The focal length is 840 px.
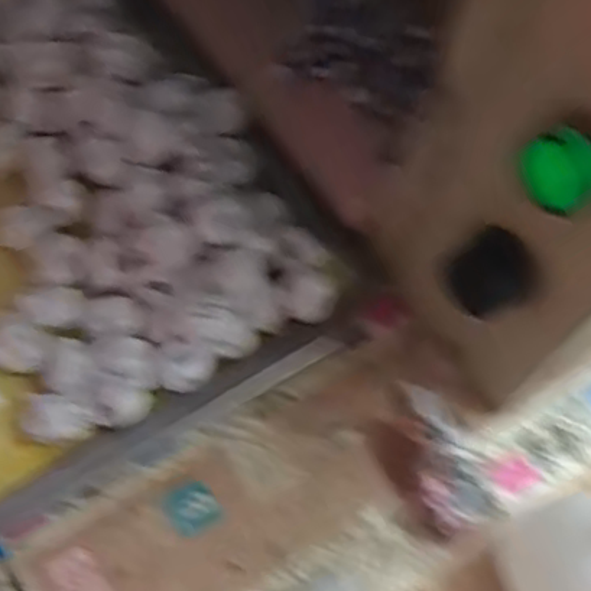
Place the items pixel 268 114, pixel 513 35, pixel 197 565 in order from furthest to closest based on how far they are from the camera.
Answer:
pixel 268 114 → pixel 197 565 → pixel 513 35

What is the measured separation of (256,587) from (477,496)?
0.317 ft

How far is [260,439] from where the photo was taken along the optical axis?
36.5 centimetres

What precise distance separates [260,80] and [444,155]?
0.171 meters

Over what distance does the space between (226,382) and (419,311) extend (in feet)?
0.306

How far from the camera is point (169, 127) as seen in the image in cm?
40.3

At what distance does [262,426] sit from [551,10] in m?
0.196

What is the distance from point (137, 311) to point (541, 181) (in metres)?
0.181

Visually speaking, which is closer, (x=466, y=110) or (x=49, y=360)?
(x=466, y=110)

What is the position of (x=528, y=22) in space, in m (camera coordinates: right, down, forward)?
(0.067, -0.079, 0.265)

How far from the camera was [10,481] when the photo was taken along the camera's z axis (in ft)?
1.113

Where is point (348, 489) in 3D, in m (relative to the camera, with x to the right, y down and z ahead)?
(0.023, 0.084, 0.362)

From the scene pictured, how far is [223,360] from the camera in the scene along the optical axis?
363mm

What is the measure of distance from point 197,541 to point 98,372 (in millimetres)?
83

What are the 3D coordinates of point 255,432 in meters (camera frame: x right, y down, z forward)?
(-0.018, 0.060, 0.366)

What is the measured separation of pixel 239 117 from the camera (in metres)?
0.422

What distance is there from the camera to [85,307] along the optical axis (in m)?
0.371

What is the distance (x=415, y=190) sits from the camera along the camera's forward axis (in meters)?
0.360

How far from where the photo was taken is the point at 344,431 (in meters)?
0.375

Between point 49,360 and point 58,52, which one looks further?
point 58,52

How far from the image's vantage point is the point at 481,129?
301 mm

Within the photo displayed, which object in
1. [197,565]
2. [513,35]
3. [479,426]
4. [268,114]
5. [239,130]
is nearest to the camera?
[513,35]

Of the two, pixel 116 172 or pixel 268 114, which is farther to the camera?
pixel 268 114
